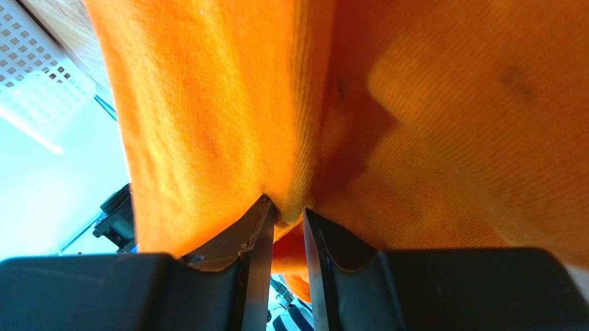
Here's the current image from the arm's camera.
Q1. How far is the surface at column 166, row 65 from where the picture was taken? [cm] Roughly is fine. Return JSON.
A1. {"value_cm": 13}

Q2. From where the camera sits, does the surface at column 124, row 188 lie nearer than the surface at column 255, row 280? Return JSON.
A2. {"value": false}

Q3. Range to the surface at column 25, row 89? [cm] Roughly is fine. Return JSON.
A3. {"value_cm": 37}

